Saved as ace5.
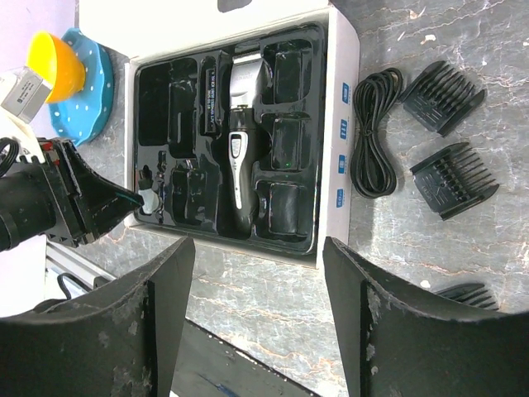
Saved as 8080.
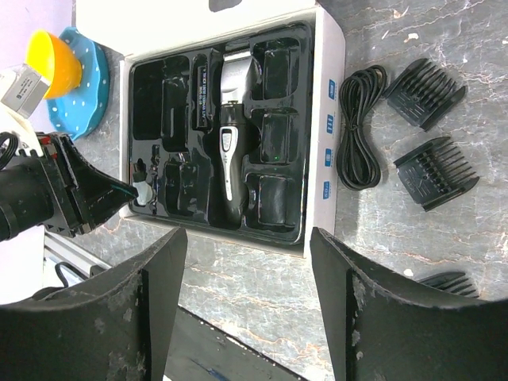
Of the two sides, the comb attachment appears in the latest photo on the right.
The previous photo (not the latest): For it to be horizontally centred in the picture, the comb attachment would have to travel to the left.
